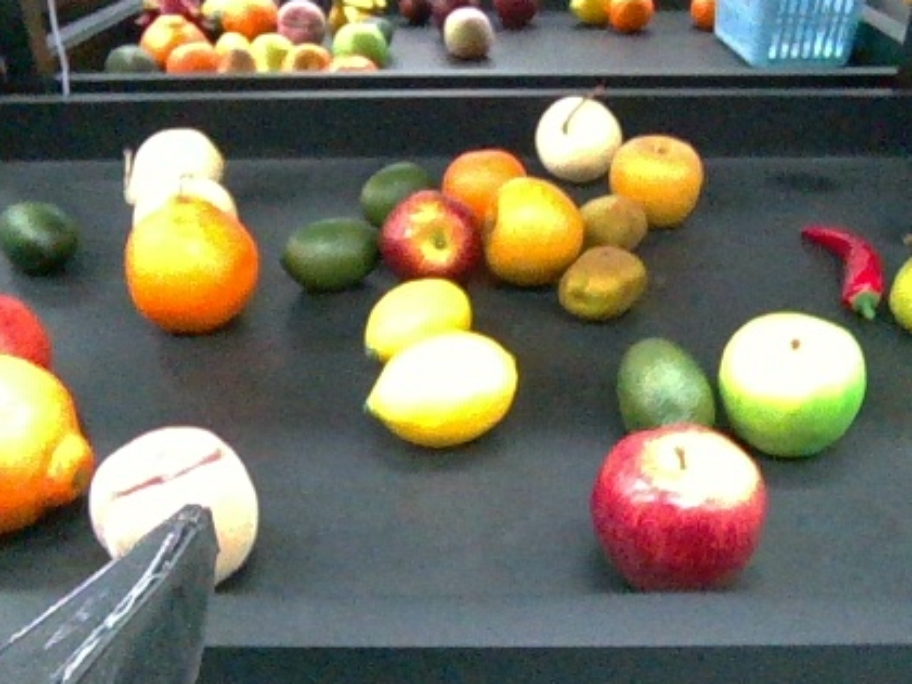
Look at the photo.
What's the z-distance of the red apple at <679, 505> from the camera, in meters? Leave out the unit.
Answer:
0.392
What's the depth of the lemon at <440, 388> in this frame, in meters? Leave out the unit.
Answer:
0.515
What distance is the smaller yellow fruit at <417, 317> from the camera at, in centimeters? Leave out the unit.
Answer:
59.5
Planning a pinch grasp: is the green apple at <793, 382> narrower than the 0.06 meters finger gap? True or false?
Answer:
false
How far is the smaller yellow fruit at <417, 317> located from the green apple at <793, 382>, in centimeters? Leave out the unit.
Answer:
24.9
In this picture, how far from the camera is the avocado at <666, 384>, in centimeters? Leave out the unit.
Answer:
52.1
